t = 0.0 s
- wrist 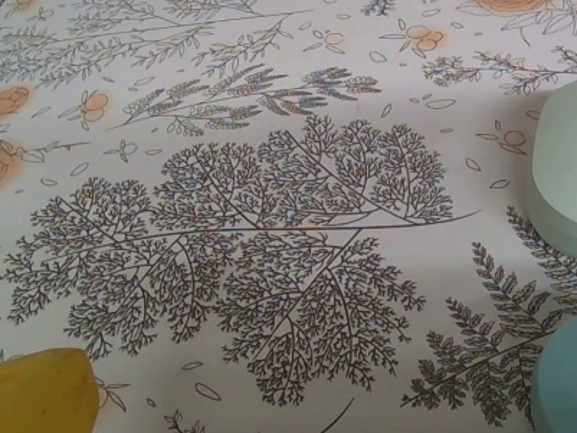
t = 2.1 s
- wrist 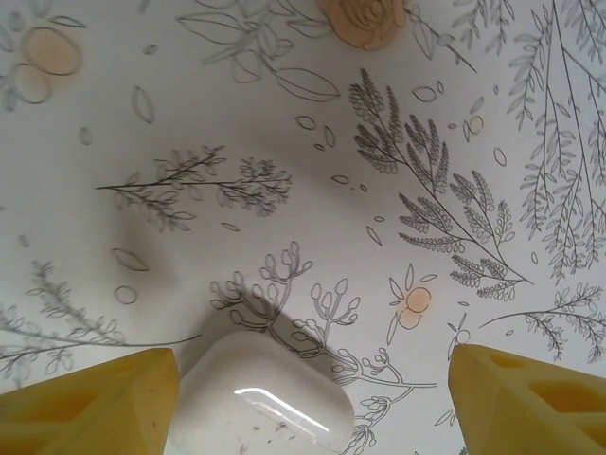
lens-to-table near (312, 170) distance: 120 mm
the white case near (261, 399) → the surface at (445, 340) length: 82 mm
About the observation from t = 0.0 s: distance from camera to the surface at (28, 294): 203 mm
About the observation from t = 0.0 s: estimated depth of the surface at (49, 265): 208 mm
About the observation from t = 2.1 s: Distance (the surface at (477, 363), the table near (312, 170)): 72 mm
